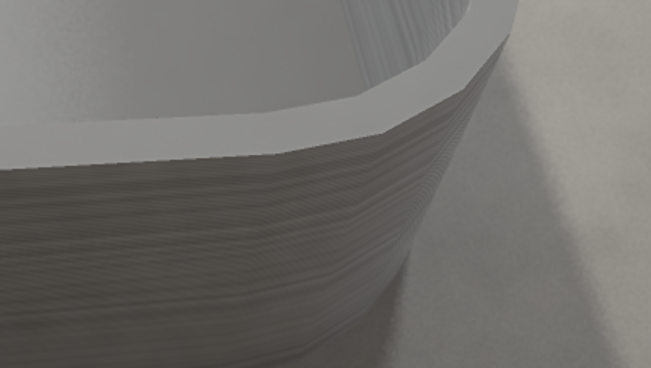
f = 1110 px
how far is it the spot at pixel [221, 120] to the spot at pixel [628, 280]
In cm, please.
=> Looks like 12.2 cm.
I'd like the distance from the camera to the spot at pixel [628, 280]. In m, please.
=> The depth is 0.241 m.
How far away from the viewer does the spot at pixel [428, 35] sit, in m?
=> The spot at pixel [428, 35] sits about 0.214 m away.
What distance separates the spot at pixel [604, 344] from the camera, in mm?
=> It's roughly 231 mm from the lens.
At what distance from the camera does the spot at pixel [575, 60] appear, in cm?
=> Depth: 27.7 cm.
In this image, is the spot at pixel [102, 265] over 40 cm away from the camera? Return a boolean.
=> False
